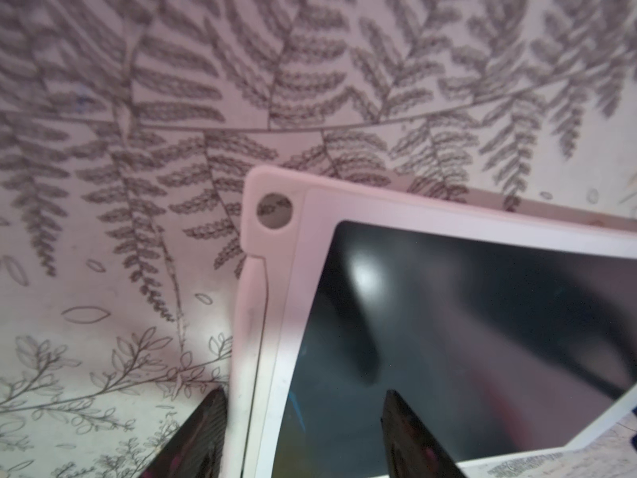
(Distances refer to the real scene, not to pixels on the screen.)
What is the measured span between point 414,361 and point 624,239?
7.7 cm

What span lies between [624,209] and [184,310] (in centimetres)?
13.9

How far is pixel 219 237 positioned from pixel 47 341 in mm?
54

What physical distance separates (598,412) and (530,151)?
0.602 feet

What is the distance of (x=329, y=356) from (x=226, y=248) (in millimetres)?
46

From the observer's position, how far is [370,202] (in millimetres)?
62

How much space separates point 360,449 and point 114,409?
101mm

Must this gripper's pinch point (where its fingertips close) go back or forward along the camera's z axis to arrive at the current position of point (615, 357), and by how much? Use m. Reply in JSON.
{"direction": "forward", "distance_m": 0.036}

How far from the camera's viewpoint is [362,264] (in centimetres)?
7.0

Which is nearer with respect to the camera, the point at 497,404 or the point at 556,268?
the point at 556,268

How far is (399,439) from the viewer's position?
0.073 meters

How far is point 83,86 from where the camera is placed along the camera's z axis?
4.5 centimetres

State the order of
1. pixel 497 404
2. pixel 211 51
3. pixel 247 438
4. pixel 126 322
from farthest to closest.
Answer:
pixel 497 404 → pixel 247 438 → pixel 126 322 → pixel 211 51

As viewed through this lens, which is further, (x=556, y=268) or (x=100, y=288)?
(x=556, y=268)

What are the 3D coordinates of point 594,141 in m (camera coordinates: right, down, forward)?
(0.073, -0.024, 0.074)

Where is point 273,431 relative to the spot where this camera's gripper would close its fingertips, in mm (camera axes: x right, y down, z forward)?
(-14, 15, 5)

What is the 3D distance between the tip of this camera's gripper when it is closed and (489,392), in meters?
0.084

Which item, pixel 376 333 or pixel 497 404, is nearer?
pixel 376 333

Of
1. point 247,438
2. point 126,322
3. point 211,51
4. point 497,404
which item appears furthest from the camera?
point 497,404

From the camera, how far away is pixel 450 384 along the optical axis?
109 millimetres

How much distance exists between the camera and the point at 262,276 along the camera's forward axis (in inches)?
2.61

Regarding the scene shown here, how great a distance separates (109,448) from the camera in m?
0.092

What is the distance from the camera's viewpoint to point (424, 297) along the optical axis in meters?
0.081

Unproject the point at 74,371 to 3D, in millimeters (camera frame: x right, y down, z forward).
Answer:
(-70, 35, 73)

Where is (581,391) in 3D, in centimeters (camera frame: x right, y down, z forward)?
(13.6, 7.4, 14.0)

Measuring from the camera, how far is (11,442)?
0.265ft

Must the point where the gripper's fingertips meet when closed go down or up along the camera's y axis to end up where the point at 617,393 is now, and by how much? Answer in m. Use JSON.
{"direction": "down", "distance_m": 0.027}
